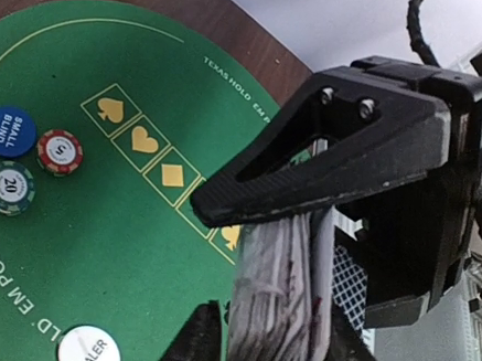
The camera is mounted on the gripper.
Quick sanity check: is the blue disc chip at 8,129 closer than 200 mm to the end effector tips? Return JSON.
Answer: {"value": false}
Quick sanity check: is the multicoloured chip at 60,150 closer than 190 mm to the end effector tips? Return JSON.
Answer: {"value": false}
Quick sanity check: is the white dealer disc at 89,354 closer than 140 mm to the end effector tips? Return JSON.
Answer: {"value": false}
